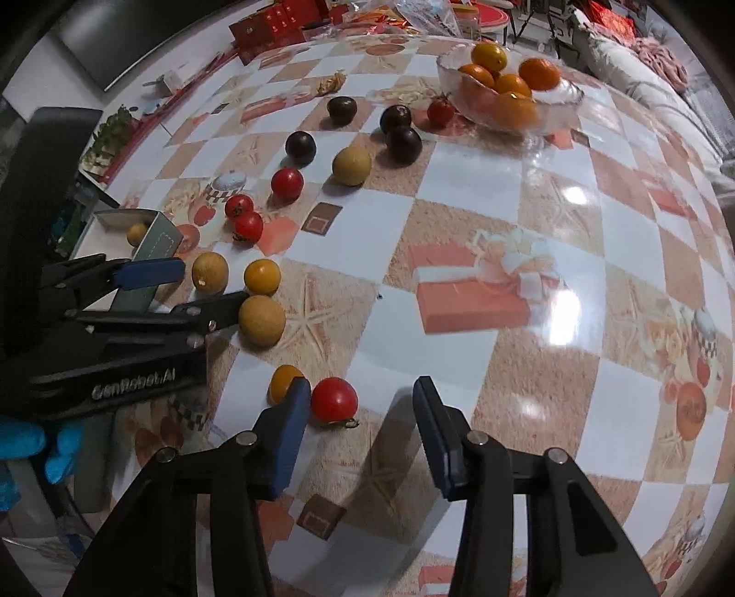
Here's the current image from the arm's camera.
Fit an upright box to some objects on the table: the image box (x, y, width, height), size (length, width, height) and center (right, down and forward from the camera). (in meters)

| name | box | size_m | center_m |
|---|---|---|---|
| red cherry tomato | [233, 211, 30, 33] | [0.019, 0.018, 0.016] | [-0.079, -0.047, 0.177] |

